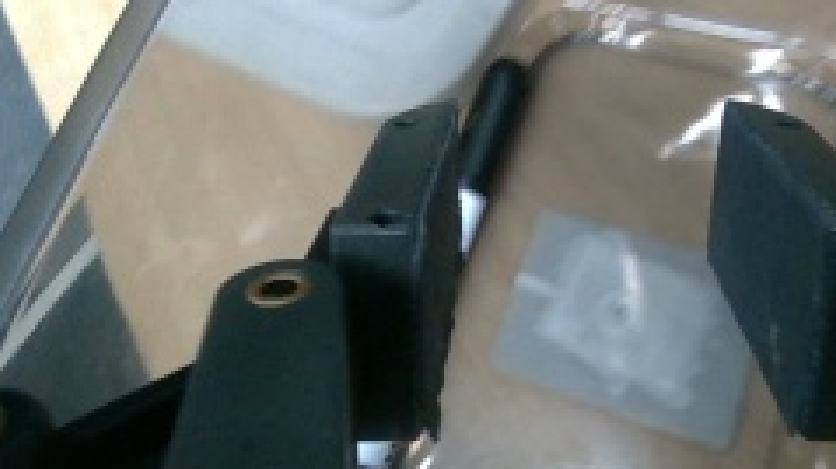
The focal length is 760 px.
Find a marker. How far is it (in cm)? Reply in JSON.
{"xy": [484, 131], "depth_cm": 24.1}
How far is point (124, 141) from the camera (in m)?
0.289
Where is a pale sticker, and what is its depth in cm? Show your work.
Location: (624, 344)
Edge pixels: (607, 407), (659, 243)
Span in pixels = √((659 − 607)² + (407 − 243)²) = 172 px
Physical span ≈ 4.9 cm
Depth = focal length × physical span / span in pixels = 760 × 4.9 / 172 = 21.7 cm
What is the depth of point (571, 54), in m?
0.259
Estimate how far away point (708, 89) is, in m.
0.244
